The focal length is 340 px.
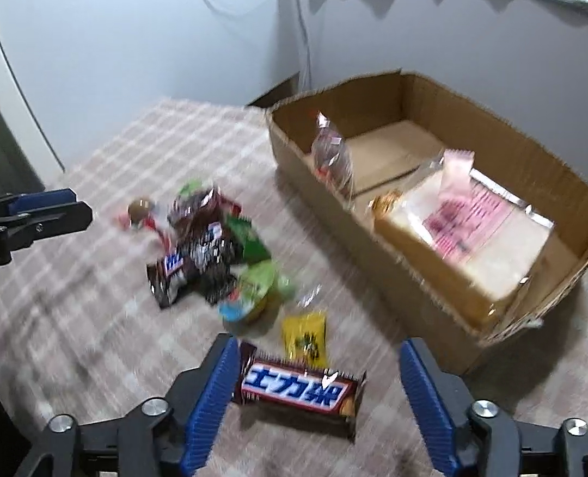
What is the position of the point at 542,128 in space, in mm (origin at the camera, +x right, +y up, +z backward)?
(510, 241, -530)

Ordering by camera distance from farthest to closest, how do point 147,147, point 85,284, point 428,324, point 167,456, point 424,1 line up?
point 424,1 > point 147,147 > point 85,284 > point 428,324 > point 167,456

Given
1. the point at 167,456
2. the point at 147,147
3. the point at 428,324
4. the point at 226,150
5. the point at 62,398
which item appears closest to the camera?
the point at 167,456

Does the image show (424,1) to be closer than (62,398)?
No

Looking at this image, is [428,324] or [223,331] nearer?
[428,324]

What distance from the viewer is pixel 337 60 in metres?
0.737

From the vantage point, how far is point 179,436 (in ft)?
0.214

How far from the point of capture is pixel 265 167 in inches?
13.09

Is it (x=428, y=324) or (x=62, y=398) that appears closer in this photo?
(x=428, y=324)

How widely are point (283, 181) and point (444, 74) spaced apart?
1.727 ft

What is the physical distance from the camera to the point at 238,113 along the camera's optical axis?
0.416 m

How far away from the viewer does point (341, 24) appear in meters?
0.658

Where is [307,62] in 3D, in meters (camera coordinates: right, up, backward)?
(0.028, 0.459, -0.790)

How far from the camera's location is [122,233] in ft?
0.989

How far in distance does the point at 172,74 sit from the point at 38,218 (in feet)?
1.554

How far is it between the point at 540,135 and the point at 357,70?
44.7cm

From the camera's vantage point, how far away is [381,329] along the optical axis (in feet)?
0.669

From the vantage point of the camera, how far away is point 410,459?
0.478 ft

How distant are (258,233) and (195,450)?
21.6 centimetres

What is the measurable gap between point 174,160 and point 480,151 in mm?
330

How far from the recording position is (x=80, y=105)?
411 mm

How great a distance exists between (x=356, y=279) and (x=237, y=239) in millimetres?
94

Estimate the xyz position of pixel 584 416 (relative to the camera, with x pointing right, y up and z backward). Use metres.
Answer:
(0.185, -0.112, -0.130)
